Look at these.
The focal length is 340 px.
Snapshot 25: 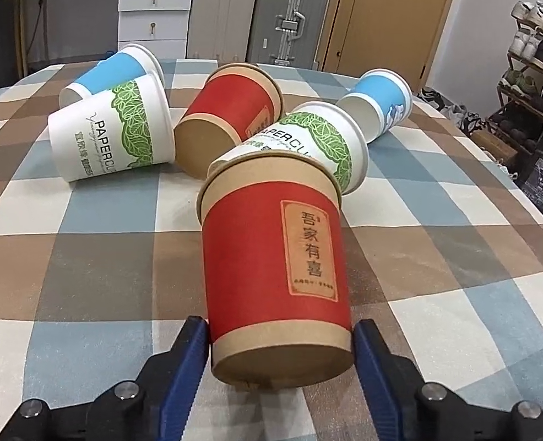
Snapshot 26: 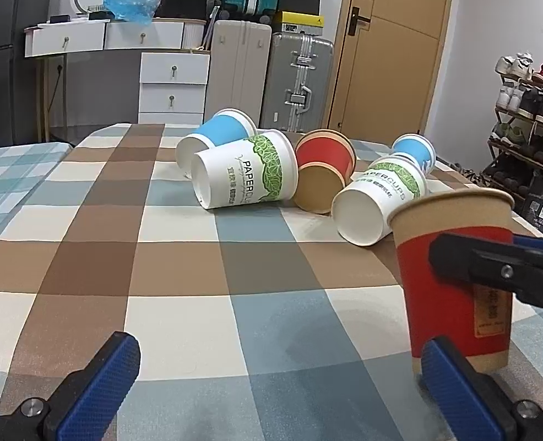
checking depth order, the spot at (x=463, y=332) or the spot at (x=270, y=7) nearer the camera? spot at (x=463, y=332)
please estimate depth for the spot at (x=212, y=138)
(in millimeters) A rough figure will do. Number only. 382
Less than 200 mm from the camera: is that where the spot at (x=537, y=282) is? yes
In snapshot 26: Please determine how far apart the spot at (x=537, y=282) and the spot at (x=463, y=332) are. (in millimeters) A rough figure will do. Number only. 47
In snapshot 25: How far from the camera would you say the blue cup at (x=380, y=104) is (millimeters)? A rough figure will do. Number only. 346
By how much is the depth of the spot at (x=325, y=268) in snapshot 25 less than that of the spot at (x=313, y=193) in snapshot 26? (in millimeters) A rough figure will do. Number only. 236
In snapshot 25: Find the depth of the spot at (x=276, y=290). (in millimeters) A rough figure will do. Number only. 108
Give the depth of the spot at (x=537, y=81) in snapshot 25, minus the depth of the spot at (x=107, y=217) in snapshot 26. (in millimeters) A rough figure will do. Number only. 1412
